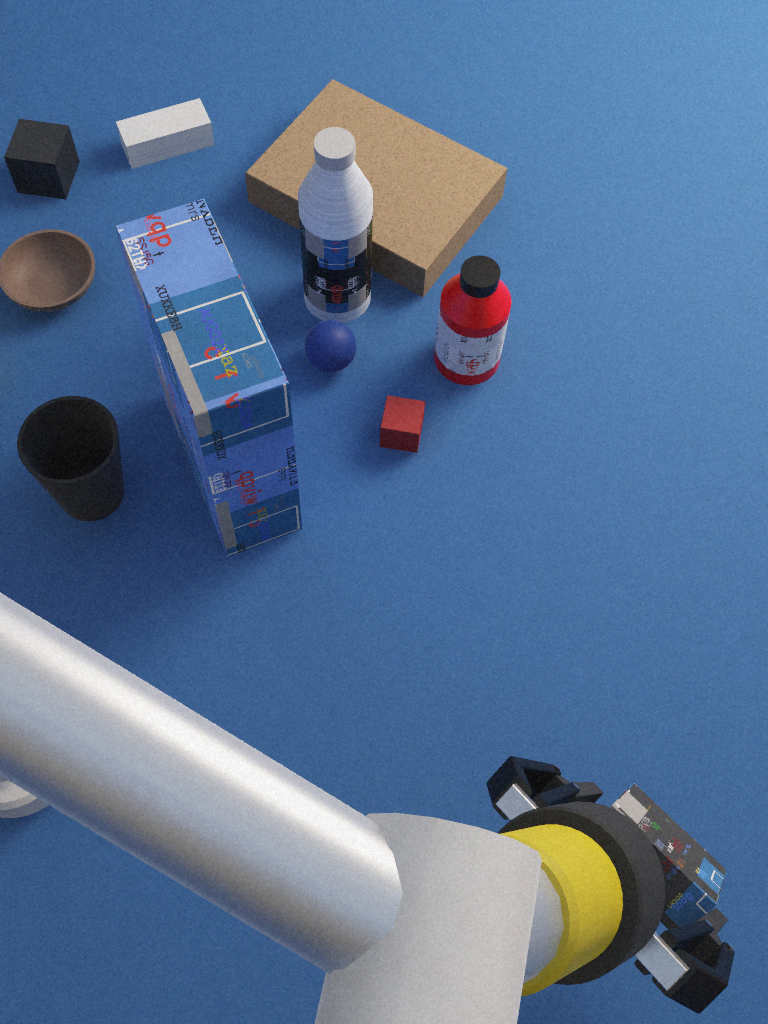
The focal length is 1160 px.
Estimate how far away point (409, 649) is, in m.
0.86
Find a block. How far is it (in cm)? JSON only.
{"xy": [165, 133], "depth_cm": 103.9}
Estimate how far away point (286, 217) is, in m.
1.03
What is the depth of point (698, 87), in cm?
111.8
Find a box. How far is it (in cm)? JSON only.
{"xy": [216, 373], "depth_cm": 71.3}
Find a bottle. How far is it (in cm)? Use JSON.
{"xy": [472, 322], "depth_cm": 89.0}
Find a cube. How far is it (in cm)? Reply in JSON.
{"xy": [42, 158], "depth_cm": 100.1}
